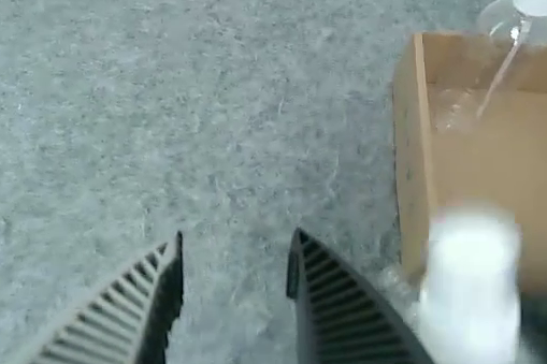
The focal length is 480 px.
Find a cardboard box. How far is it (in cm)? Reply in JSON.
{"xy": [520, 161], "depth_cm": 31.8}
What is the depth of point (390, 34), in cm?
37.2
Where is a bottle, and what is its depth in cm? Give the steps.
Pixel: (515, 26)
Opposite edges: (485, 8), (540, 51)
Span in the image = sqrt((540 - 485)**2 + (51 - 8)**2) = 70 px
Real span ~ 3.9 cm
Distance = focal length * real span / span in the image = 480 * 3.9 / 70 = 26.7 cm
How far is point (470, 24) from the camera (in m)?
0.378
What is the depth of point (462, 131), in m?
0.329
